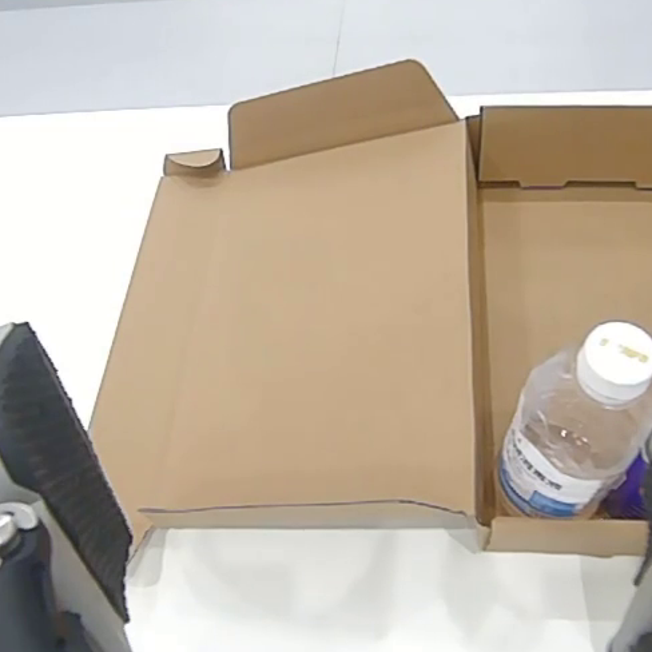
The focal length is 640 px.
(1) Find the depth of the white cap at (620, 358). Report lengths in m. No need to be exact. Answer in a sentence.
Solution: From the lens, the white cap at (620, 358) is about 0.26 meters away.
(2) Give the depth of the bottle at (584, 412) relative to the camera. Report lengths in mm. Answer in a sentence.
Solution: From the viewpoint of this photo, the bottle at (584, 412) is 286 millimeters away.
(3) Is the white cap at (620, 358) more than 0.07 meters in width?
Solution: nope
